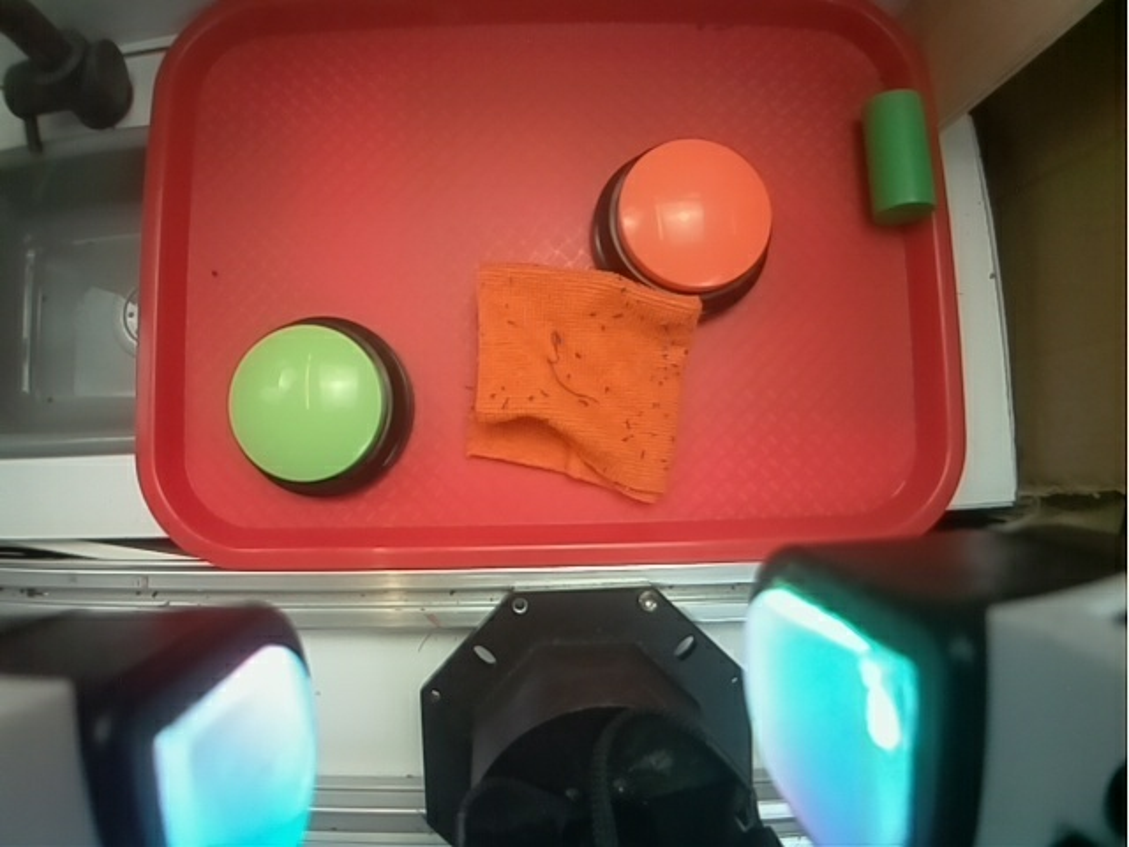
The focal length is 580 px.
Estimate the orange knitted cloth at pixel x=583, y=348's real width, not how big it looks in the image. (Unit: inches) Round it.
4
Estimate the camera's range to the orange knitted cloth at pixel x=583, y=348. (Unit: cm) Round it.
27
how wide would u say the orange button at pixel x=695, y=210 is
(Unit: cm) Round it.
7
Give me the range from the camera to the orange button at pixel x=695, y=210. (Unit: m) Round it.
0.26
